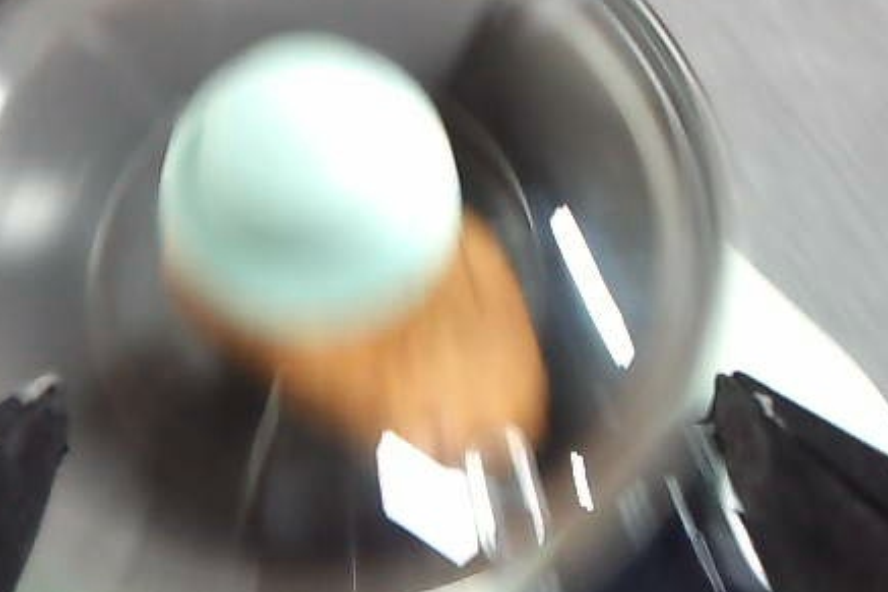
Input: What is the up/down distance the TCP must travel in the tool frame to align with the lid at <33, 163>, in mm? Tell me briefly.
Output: A correction of 8 millimeters up.
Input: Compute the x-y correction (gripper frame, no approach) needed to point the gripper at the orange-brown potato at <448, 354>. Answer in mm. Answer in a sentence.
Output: Shift 10 millimeters right and 21 millimeters down.
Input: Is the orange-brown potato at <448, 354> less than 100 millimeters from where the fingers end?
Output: yep
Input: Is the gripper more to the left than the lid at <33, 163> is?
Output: nope
